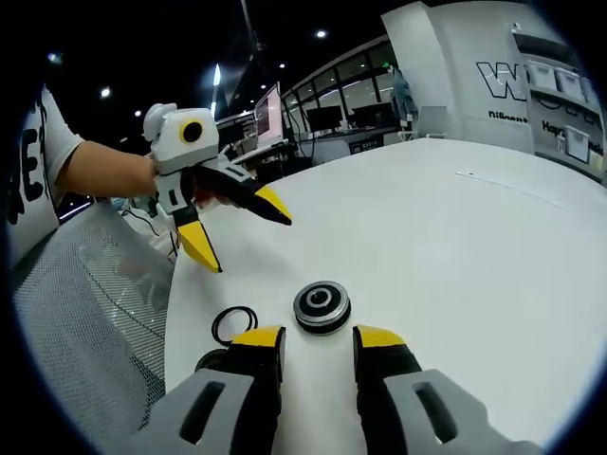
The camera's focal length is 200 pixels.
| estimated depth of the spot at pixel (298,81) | 3405 mm. |
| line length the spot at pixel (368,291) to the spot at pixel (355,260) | 48 mm. |
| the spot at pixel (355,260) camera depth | 208 mm. |
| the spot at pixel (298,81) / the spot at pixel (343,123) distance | 2417 mm. |
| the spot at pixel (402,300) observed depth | 145 mm. |
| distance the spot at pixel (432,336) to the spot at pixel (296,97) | 4718 mm. |
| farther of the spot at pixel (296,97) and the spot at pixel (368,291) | The spot at pixel (296,97). |
